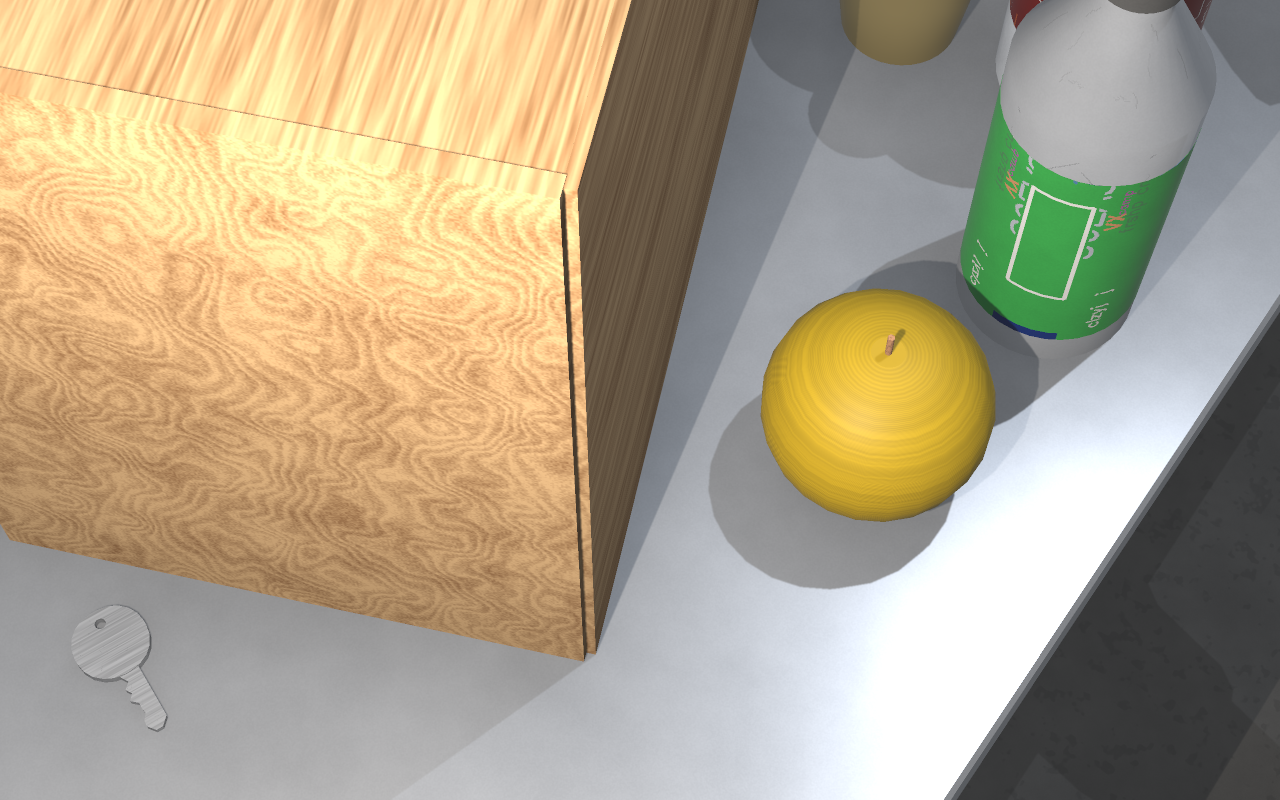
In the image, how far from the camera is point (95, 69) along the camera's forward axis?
1.804 ft

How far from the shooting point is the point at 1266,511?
1.53m

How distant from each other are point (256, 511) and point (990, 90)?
0.36 meters

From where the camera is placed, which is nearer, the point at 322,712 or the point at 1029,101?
the point at 1029,101

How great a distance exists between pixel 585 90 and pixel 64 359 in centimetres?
21.3

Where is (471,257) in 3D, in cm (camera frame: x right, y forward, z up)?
(-4.3, 56.5, 3.6)

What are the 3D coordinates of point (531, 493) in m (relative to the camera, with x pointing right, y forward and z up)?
(-0.033, 0.682, -0.029)

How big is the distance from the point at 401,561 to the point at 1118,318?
29.1 cm

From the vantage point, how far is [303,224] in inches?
22.43

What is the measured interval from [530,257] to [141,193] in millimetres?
103

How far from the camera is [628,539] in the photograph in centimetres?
82.1

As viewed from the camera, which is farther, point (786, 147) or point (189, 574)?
point (786, 147)

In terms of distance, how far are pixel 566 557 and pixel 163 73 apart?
0.23 meters

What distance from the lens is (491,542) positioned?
72.2cm

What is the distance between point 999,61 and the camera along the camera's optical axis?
0.91 metres

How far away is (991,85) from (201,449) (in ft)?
1.25

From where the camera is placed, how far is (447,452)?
2.198 ft

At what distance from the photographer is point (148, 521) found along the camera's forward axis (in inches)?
30.44

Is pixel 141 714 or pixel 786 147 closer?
pixel 141 714

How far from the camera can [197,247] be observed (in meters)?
0.59

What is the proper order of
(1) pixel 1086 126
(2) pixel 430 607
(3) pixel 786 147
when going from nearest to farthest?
(1) pixel 1086 126, (2) pixel 430 607, (3) pixel 786 147

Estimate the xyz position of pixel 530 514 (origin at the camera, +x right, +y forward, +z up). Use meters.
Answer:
(-0.034, 0.696, -0.036)

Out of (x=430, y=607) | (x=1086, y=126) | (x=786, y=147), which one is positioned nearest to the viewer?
(x=1086, y=126)
